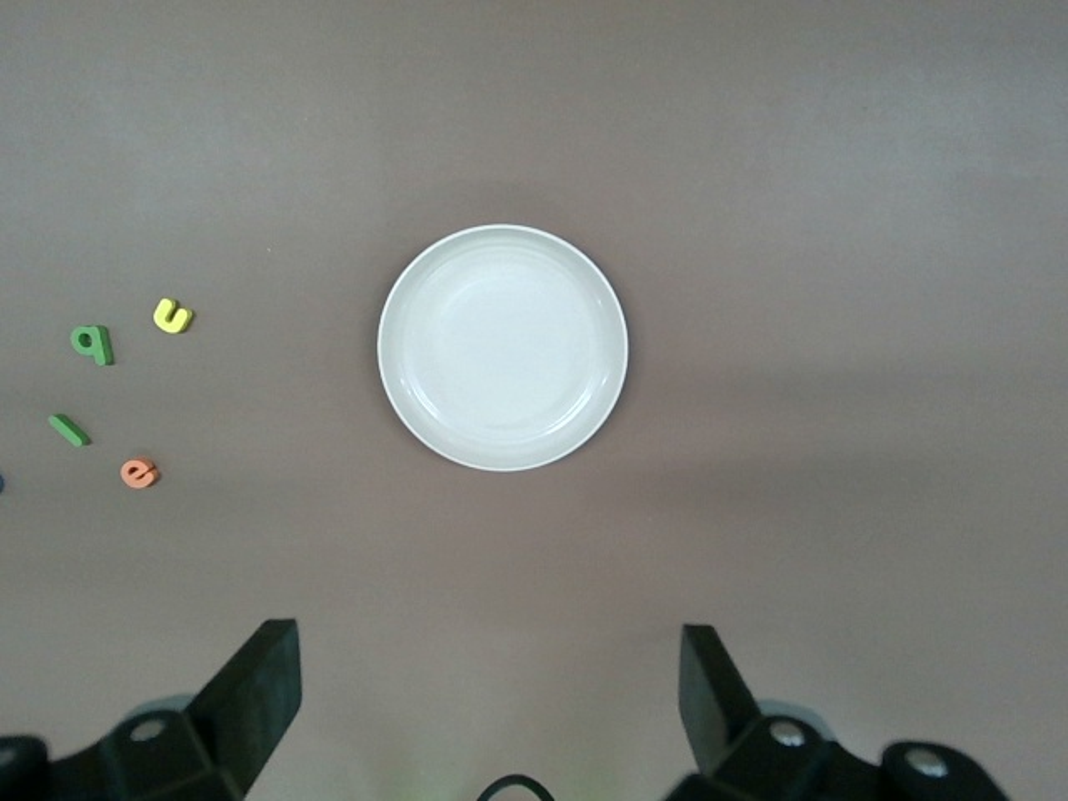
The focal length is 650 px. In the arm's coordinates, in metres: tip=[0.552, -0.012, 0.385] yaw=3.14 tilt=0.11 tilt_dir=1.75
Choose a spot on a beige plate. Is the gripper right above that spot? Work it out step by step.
Beige plate: at (501, 349)
Going straight down, the gripper lands at: (511, 374)
Offset right in the image ≈ -0.007 m
Offset up in the image ≈ 0.021 m
Image right, in the arm's axes = (cos(yaw), sin(yaw)) = (cos(3.14), sin(3.14)) = (-1.000, 0.002)
Image up, in the arm's axes = (-sin(yaw), cos(yaw)) = (-0.002, -1.000)
Move = offset right × image right + offset up × image up = -0.007 × (-1.000, 0.002) + 0.021 × (-0.002, -1.000) = (0.007, -0.021) m
Goal = tip + move = (0.552, -0.012) + (0.007, -0.021) = (0.559, -0.033) m
Length of the move = √(0.007² + (-0.021)²) = 0.022 m
Lined up (within 0.02 m)? 0.022 ≥ 0.02, so no
